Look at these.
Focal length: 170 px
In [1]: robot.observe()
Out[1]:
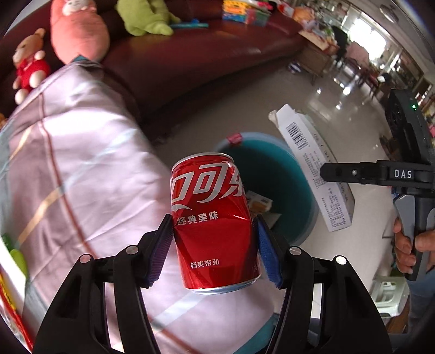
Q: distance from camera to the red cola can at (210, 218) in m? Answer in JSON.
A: {"estimate_m": 0.10}
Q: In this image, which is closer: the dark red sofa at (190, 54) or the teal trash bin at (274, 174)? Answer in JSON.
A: {"estimate": "teal trash bin"}
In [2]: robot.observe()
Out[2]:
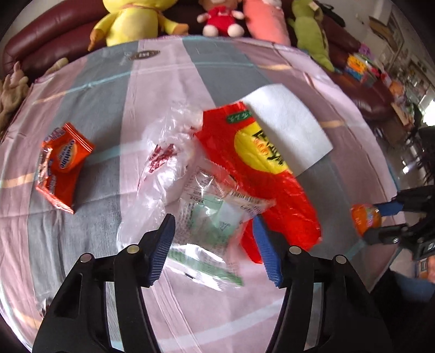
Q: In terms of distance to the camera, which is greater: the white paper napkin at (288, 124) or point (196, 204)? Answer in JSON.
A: {"estimate": "white paper napkin at (288, 124)"}
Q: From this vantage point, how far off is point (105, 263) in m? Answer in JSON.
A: {"estimate_m": 0.07}
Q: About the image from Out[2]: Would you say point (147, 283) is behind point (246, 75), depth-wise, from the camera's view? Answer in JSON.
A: {"estimate": false}
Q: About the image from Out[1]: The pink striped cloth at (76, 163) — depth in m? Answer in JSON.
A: {"estimate_m": 0.18}
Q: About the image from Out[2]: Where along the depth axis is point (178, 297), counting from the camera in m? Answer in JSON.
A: {"estimate_m": 0.11}
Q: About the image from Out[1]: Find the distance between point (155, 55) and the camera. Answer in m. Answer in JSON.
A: {"estimate_m": 0.45}
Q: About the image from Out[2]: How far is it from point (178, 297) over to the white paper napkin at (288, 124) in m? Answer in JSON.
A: {"estimate_m": 0.24}
